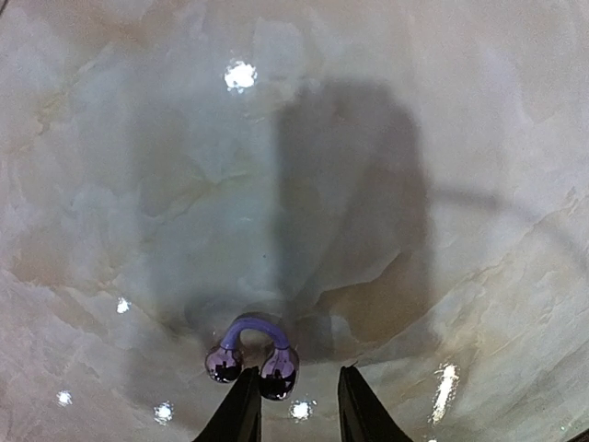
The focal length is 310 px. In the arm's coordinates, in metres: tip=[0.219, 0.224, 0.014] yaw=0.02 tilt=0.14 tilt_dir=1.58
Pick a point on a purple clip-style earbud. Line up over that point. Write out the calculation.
Purple clip-style earbud: at (224, 363)
Where the gripper would land: (299, 381)
Offset right in the picture ~ -0.025 m
Offset up in the picture ~ 0.005 m
Picture right, in the arm's axes = (cos(yaw), sin(yaw)) = (cos(0.02), sin(0.02)) = (1.000, 0.020)
Picture up, in the arm's axes = (-sin(yaw), cos(yaw)) = (-0.020, 1.000)
Move = offset right * picture right + offset up * picture up = -0.025 * (1.000, 0.020) + 0.005 * (-0.020, 1.000) = (-0.025, 0.005) m
Goal = tip + move = (0.219, 0.224) + (-0.025, 0.005) = (0.194, 0.229) m
Distance to move = sqrt((-0.025)**2 + 0.005**2) = 0.025 m
Lined up before moving (within 0.02 m)? 0.025 >= 0.02, so no
